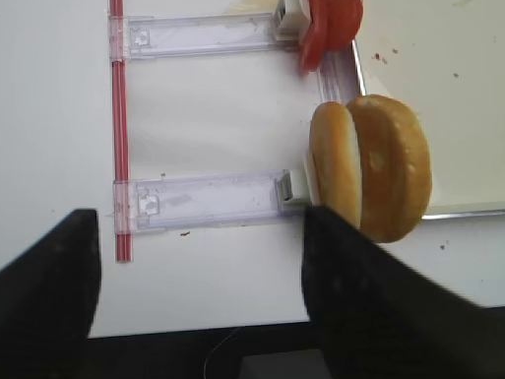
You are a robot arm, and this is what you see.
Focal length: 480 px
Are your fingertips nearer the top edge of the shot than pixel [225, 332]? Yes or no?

Yes.

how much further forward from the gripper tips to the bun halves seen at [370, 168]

About 0.171 metres.

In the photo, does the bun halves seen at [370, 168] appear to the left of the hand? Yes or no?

No

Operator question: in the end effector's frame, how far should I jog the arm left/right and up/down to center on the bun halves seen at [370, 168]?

Right: 0.109 metres, down: 0.064 metres.

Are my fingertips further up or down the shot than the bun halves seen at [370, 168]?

Down.

